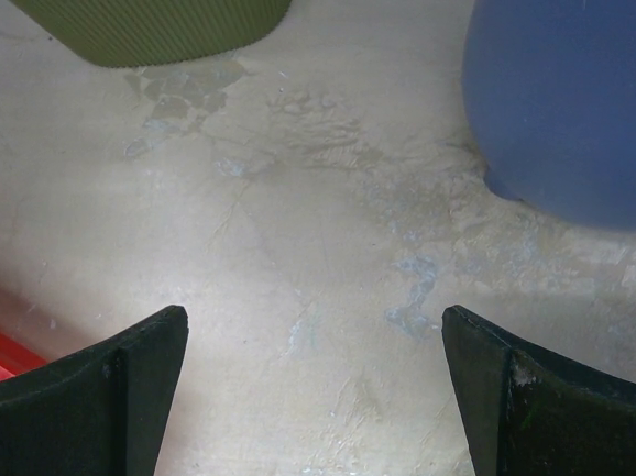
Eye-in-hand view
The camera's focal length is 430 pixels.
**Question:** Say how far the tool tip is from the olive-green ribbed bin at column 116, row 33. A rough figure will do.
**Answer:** ~27 cm.

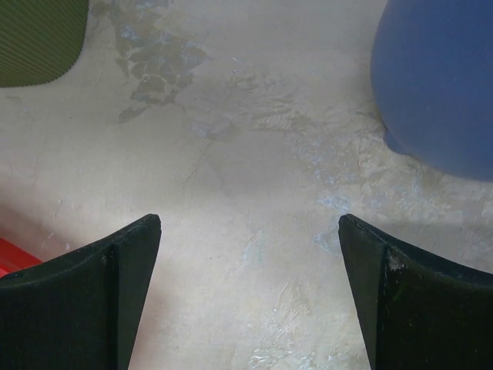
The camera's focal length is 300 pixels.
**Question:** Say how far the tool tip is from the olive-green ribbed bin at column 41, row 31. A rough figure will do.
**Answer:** ~28 cm.

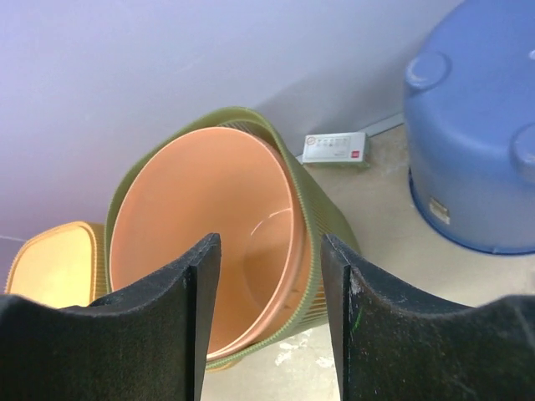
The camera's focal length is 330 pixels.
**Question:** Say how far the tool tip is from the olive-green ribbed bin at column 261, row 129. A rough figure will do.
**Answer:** ~21 cm.

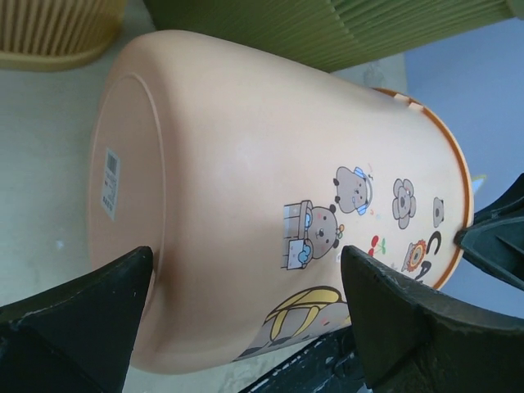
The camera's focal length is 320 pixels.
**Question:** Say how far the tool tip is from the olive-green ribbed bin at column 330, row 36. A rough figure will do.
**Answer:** ~17 cm.

